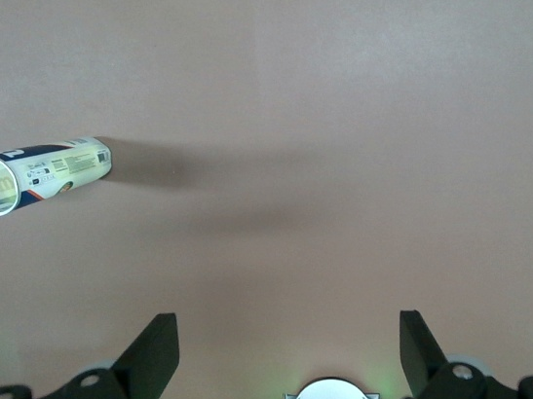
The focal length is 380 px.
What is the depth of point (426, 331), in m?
0.129
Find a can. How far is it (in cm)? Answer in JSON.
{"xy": [37, 173], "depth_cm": 46.8}
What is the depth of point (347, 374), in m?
0.722
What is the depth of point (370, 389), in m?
0.728
